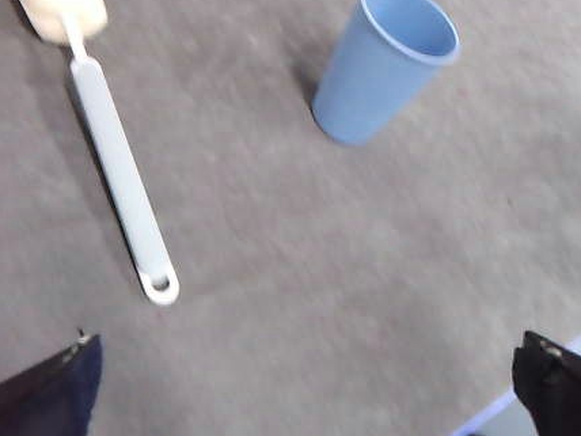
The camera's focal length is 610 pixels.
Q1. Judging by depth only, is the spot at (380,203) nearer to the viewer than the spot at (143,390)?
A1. Nope.

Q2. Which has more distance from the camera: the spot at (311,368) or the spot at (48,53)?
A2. The spot at (48,53).

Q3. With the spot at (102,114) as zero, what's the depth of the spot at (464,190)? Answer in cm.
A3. Approx. 14.6 centimetres.

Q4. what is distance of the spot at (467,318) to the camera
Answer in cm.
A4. Approx. 45.1 centimetres.

